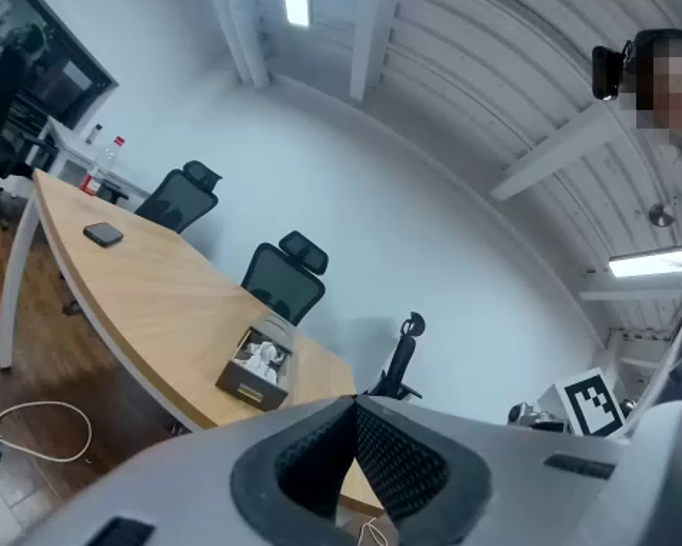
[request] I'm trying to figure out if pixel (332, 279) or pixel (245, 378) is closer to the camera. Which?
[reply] pixel (245, 378)
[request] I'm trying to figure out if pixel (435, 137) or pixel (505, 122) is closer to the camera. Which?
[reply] pixel (505, 122)
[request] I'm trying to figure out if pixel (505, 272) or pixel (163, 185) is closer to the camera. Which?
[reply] pixel (163, 185)
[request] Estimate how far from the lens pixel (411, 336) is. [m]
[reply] approximately 1.39 meters
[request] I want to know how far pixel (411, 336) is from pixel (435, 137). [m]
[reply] approximately 1.92 meters
